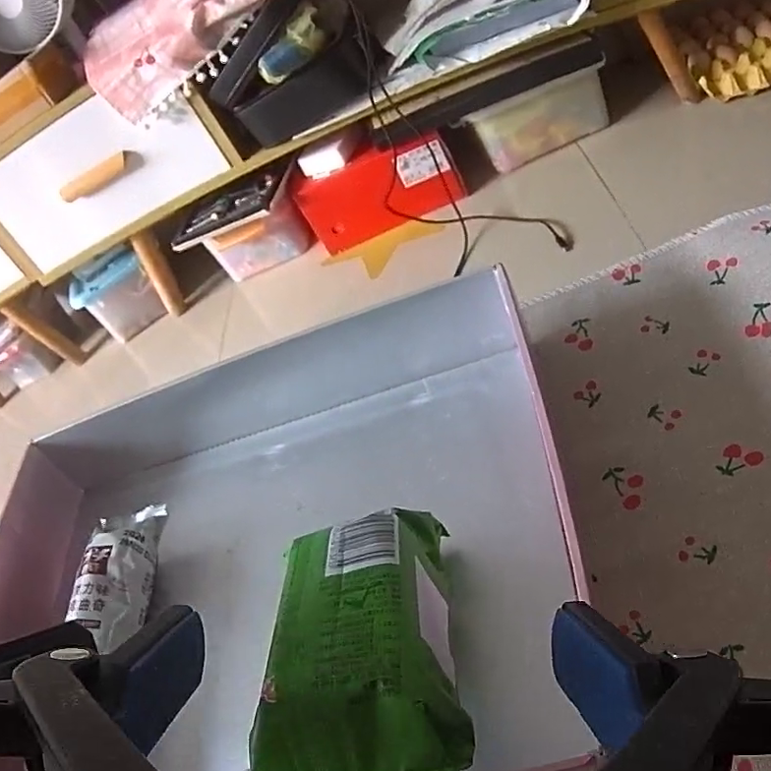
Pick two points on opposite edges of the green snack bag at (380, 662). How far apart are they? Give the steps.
Actual size ≈ 4.8 cm
Opposite edges: (267, 662), (451, 662)
Size in the image = 451 − 267 = 184 px
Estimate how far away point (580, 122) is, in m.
0.966
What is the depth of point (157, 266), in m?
1.099
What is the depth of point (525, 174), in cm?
98.9
